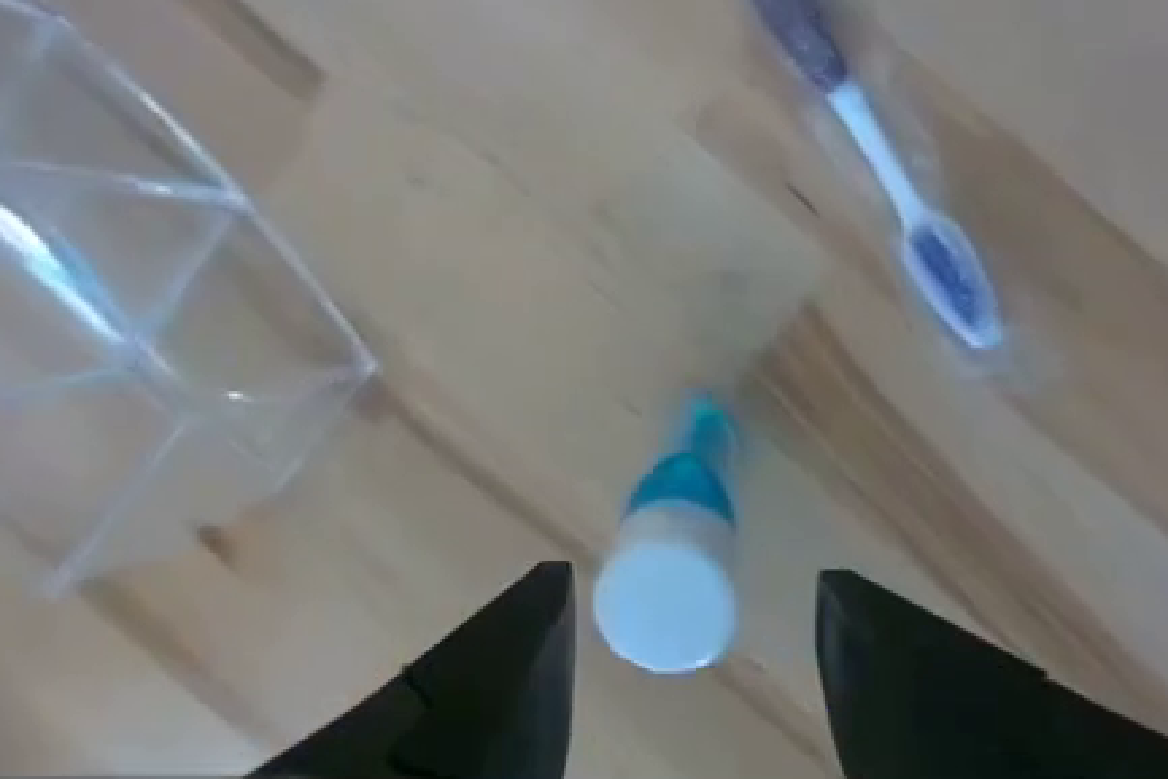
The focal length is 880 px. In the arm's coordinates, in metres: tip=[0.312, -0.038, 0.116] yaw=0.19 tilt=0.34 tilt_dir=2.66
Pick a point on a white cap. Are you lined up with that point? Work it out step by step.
White cap: at (667, 588)
Spot straight below the gripper: (721, 562)
Gap right in the image ≈ -0.007 m
Gap up in the image ≈ -0.004 m
Image right, in the arm's axes = (cos(yaw), sin(yaw)) = (cos(0.19), sin(0.19)) = (0.982, 0.189)
Image up, in the arm's axes = (-sin(yaw), cos(yaw)) = (-0.189, 0.982)
Move = gap right · image right + gap up · image up = -0.007 · (0.982, 0.189) + (-0.004) · (-0.189, 0.982) = (-0.006, -0.005) m
Target = tip + move = (0.312, -0.038) + (-0.006, -0.005) = (0.306, -0.043) m
Length of the move = √((-0.006)² + (-0.005)²) = 0.008 m
Lined up (within 0.02 m)? 0.008 < 0.02, so yes
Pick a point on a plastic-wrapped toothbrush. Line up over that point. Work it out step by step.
Plastic-wrapped toothbrush: at (937, 252)
Spot straight below the gripper: (721, 562)
Gap right in the image ≈ 0.035 m
Gap up in the image ≈ 0.050 m
Image right, in the arm's axes = (cos(yaw), sin(yaw)) = (cos(0.19), sin(0.19)) = (0.982, 0.189)
Image up, in the arm's axes = (-sin(yaw), cos(yaw)) = (-0.189, 0.982)
Move = gap right · image right + gap up · image up = 0.035 · (0.982, 0.189) + 0.050 · (-0.189, 0.982) = (0.025, 0.056) m
Target = tip + move = (0.312, -0.038) + (0.025, 0.056) = (0.337, 0.018) m
Length of the move = √(0.025² + 0.056²) = 0.061 m
Lined up already (within 0.02 m)? 0.061 ≥ 0.02, so no
